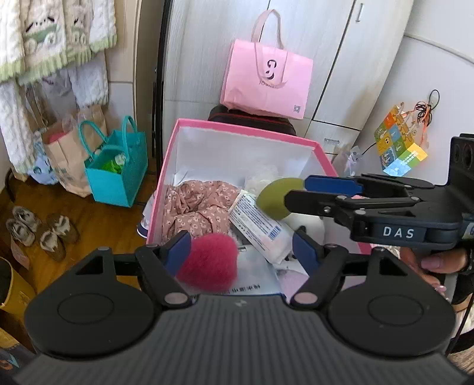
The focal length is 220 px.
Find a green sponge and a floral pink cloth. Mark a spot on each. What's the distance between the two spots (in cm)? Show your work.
Green sponge: at (270, 201), depth ≈ 23.7 cm
Floral pink cloth: at (196, 206), depth ≈ 24.5 cm
Difference across the image ≈ 8.2 cm
Depth difference = 24.5 - 23.7 = 0.8 cm
Straight-line distance = √(difference across the image² + depth difference²) = √(8.2² + 0.8²) = 8.2 cm
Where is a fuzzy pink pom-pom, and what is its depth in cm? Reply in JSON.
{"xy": [209, 268], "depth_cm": 18.9}
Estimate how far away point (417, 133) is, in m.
0.655
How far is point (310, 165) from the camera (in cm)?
31.7
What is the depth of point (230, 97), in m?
0.745
